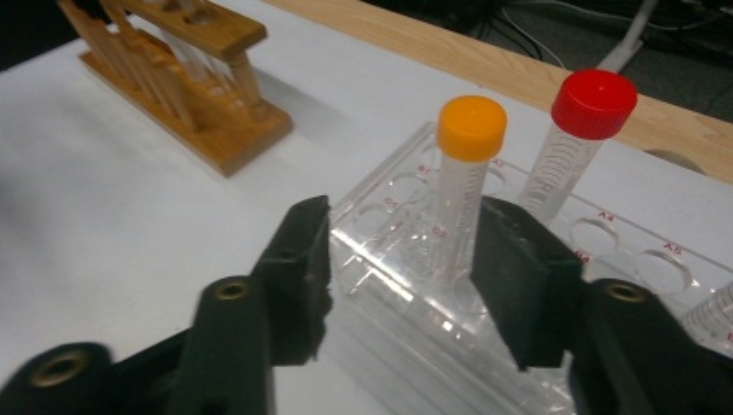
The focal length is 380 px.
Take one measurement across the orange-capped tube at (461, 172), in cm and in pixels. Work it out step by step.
Physical size ≈ 6.7 cm
Endpoints: (437, 282), (478, 98)
Apparent size = √((478 − 437)² + (282 − 98)²) = 189 px
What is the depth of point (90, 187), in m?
0.275
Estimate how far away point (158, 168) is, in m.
0.284
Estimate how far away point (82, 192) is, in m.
0.272
